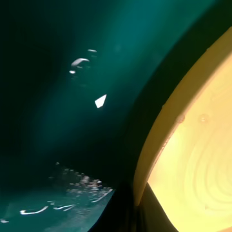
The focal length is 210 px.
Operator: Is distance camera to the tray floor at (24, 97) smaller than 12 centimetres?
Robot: Yes.
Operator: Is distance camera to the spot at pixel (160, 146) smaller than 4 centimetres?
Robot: No.
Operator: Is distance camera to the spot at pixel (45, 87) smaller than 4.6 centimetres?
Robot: No.
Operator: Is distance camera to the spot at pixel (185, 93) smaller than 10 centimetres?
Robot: Yes.
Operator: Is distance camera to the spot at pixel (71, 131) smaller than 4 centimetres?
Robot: No.
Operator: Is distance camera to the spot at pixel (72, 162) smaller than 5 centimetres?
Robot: No.
